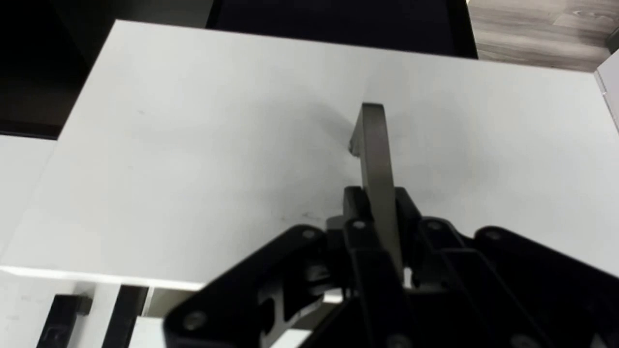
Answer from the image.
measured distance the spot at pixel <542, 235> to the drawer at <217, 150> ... 0.175 meters
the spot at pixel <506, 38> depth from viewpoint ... 1.726 meters
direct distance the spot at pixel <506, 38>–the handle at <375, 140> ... 1.918 meters
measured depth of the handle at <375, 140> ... 0.170 meters
